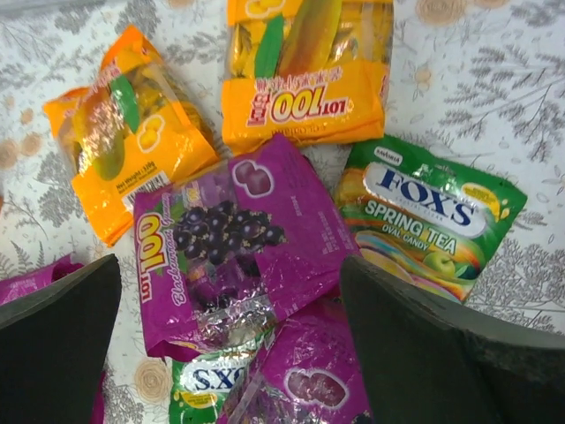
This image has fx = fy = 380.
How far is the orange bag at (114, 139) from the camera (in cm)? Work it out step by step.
True span ≈ 12.7 cm
Edge pixels: (72, 174), (179, 88)
Apparent span = sqrt((179 - 72)^2 + (174 - 88)^2) = 137 px
Distance from the camera = focal length * true span / apparent span = 380 * 12.7 / 137 = 35.2 cm
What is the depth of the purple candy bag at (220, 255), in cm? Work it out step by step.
True span ≈ 14.6 cm
Edge pixels: (140, 290), (334, 207)
Apparent span = sqrt((334 - 140)^2 + (290 - 207)^2) = 211 px
Distance from the camera = focal length * true span / apparent span = 380 * 14.6 / 211 = 26.3 cm
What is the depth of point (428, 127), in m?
0.322
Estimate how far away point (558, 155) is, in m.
0.291
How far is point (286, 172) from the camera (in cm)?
27.1
